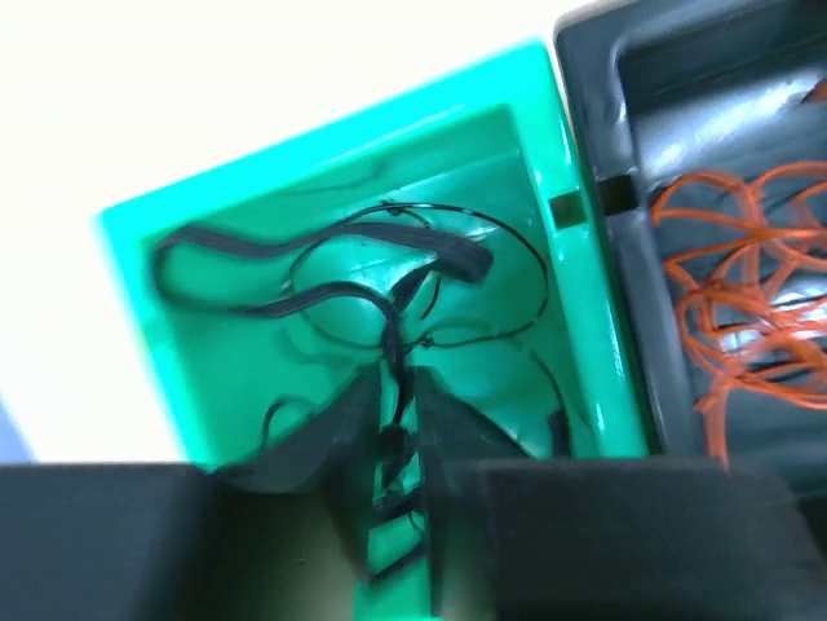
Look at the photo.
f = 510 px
Along the approach vector, what's the offset from the TCP to the black plastic bin located at <711, 93>? Round it. Roughly 7 cm.
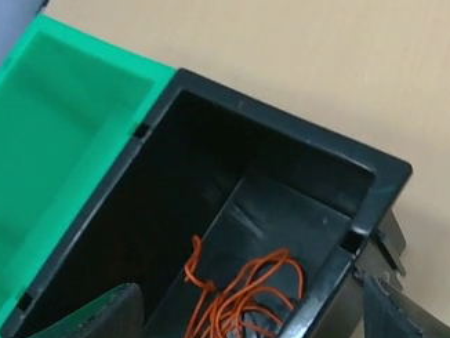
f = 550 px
Along the approach vector, what's the offset from the TCP to the black plastic bin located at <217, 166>? Round it. Roughly 12 cm.
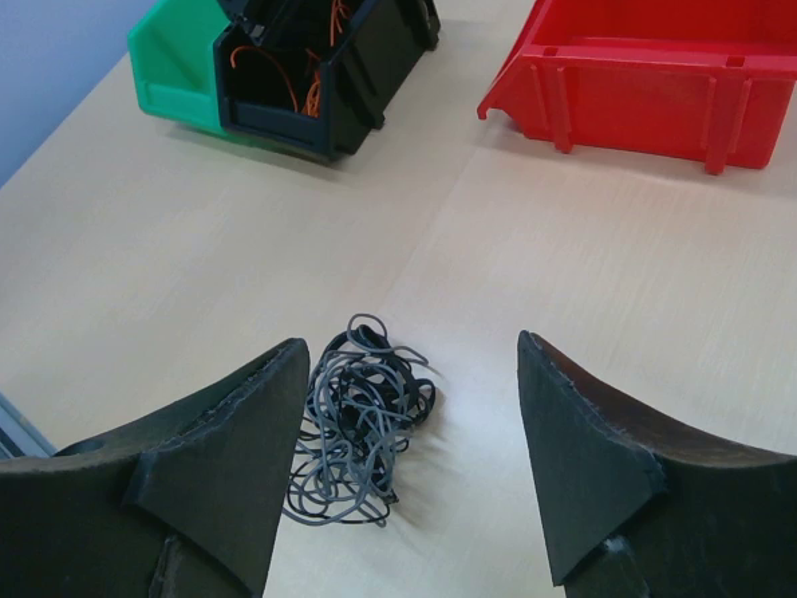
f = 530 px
Along the approach vector, what's the offset from the TCP to the black plastic bin located at <393, 27>? Round it. Roughly 32 cm.
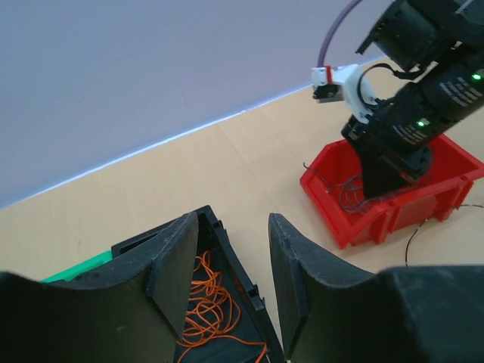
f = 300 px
Along the approach vector, what's the offset from the TCP to the black plastic bin located at <244, 291>? Round it. Roughly 2 cm.
